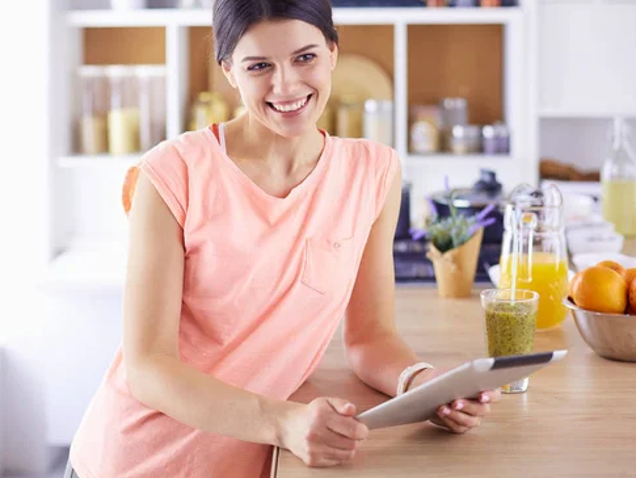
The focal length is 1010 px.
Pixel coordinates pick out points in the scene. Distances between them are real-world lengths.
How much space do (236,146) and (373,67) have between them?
298 cm

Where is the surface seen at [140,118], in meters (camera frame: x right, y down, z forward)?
(-0.75, -0.51, 4.26)

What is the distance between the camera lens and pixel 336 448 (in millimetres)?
1204

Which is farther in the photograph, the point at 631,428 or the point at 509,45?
the point at 509,45

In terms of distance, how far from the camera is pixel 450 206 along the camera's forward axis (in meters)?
2.27

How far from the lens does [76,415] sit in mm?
3714

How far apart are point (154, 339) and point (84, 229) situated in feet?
10.2

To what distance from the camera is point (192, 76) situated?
446 cm

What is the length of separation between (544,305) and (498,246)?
0.78 meters

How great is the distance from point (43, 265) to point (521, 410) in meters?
2.73

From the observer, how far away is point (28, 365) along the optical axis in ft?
12.2

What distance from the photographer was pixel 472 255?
218 centimetres

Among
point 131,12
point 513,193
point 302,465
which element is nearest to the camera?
point 302,465

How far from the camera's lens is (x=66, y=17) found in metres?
4.12

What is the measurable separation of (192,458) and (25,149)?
2.51 m

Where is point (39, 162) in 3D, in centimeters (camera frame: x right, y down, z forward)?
(-103, -29, 375)

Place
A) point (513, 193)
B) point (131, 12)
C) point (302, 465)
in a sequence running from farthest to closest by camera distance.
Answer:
1. point (131, 12)
2. point (513, 193)
3. point (302, 465)

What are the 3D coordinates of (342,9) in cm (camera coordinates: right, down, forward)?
(10, -93, 411)

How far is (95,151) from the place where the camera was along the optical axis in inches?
166

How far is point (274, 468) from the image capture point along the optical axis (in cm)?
122

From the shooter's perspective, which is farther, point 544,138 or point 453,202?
point 544,138

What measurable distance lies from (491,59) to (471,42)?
12 cm
